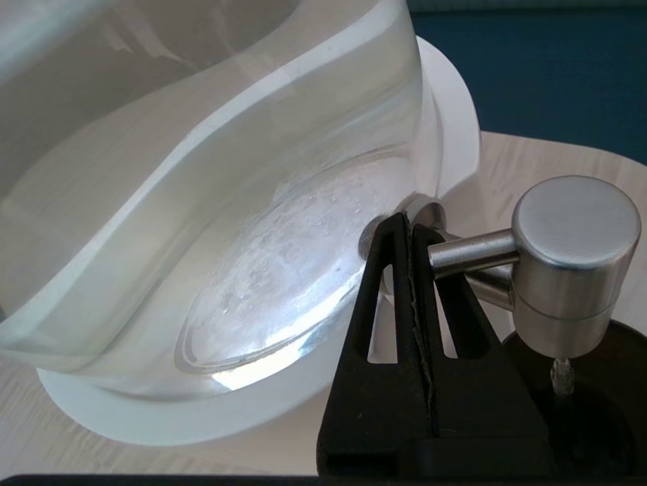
### Need depth of the cup located at 614,425 from the camera. Answer in a sentence.
The camera depth at the cup located at 614,425 is 16.5 cm.

### In this picture, how far from the camera is the tap located at 573,262? Answer in a sentence.
In camera coordinates, the tap located at 573,262 has a depth of 8.1 cm.

### What's the camera's distance to the spot at 406,426? Answer in a sentence.
Along the camera's viewing axis, the spot at 406,426 is 7.2 cm out.

### Between the spot at 493,262 and the spot at 631,283, which is at greater depth? Answer in a sentence.
In this photo, of the spot at 493,262 and the spot at 631,283, the more distant one is the spot at 631,283.

### does the spot at 50,436 sit further than 34 cm away from the lens
Yes

### Is the camera more than 7.9 cm away from the spot at 645,441?
Yes

